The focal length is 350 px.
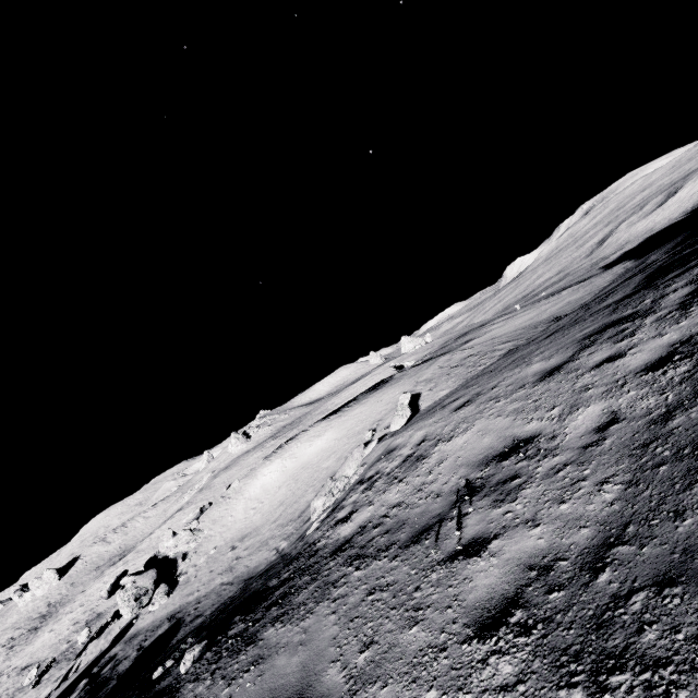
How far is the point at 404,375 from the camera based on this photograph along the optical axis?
58.6 feet

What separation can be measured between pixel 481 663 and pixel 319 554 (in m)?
4.87

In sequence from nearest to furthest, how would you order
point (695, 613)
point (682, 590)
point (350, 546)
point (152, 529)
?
point (695, 613)
point (682, 590)
point (350, 546)
point (152, 529)

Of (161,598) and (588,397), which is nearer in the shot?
(588,397)

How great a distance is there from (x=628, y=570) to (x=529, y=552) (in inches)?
37.8

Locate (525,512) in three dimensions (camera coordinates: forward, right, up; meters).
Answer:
(3.80, 1.92, -1.78)

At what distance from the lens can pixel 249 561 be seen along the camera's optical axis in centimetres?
1188

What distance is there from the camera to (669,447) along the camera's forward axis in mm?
3211

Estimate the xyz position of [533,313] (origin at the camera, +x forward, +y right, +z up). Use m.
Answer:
(19.36, 10.25, 1.97)

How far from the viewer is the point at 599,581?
97.0 inches

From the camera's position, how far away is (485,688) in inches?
92.4

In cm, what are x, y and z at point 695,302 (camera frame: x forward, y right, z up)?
(583, 578, 77)

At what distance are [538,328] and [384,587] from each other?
39.1 ft

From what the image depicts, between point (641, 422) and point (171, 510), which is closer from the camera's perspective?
point (641, 422)

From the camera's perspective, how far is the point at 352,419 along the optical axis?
17062 millimetres

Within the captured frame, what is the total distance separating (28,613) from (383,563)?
6282cm

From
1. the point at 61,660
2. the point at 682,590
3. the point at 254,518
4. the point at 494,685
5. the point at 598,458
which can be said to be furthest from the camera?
the point at 61,660

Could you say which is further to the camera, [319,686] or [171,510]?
[171,510]

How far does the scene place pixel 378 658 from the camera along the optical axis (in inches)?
127

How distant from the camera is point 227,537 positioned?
52.5 ft

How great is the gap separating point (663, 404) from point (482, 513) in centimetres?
240

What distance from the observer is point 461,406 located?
27.4ft

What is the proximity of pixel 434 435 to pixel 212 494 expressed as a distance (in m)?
36.9
